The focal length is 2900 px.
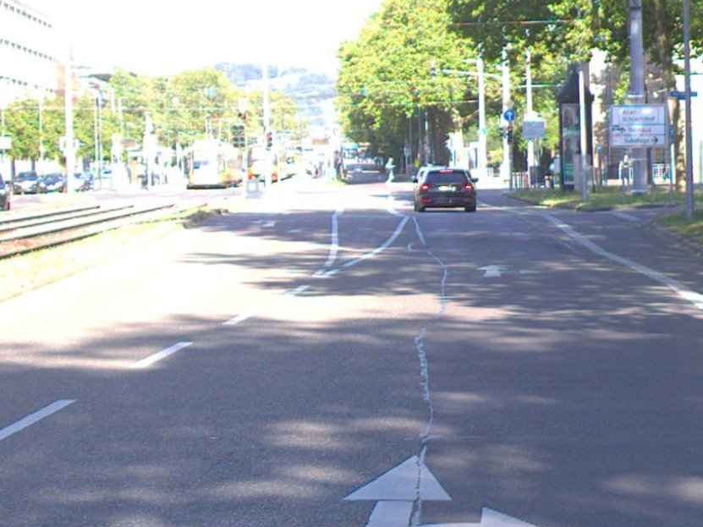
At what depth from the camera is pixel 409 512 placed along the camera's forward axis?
44.3 feet

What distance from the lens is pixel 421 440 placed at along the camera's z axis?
16899 mm

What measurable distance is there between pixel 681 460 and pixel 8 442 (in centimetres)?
395

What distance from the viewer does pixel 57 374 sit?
73.8 ft

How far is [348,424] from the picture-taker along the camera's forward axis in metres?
17.9

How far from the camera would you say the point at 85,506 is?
13778mm

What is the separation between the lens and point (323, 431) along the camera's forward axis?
17558 mm

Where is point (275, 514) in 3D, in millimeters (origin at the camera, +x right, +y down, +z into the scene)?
(-346, 1137, 13285)

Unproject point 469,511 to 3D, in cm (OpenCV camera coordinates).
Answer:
(55, 114, 1347)

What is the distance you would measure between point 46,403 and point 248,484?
533cm

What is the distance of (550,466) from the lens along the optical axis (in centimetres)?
1544

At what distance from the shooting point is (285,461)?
15776 millimetres

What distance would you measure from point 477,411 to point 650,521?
5676mm

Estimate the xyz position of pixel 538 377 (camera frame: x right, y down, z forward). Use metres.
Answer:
(1.41, 0.85, 21.85)

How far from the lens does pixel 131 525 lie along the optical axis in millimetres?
13040
